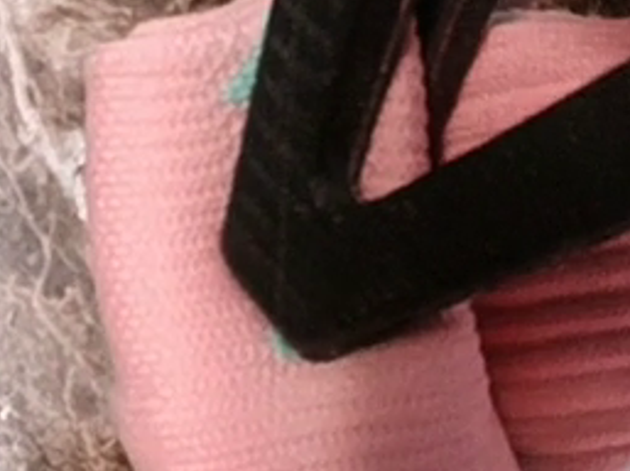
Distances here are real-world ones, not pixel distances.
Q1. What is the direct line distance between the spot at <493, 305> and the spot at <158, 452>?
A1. 0.040 m.

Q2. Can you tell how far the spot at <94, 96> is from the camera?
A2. 0.084 m.

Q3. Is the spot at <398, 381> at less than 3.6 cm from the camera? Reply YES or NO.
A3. NO.

